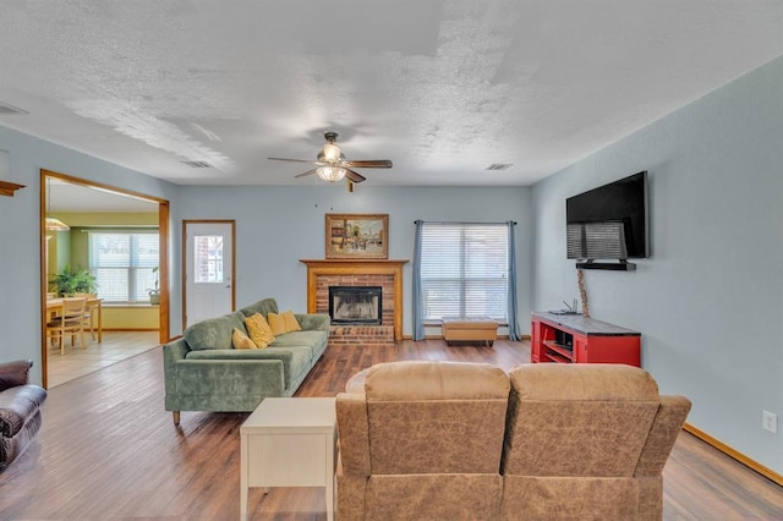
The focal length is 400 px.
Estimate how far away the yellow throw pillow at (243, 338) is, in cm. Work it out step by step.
Edge pixels: (232, 345), (256, 345)
Physical size ≈ 22.5 cm
Size in pixels = 256 - 232 = 24 px
Distance = focal length · physical size / size in pixels = 400 · 22.5 / 24 = 375.0 cm
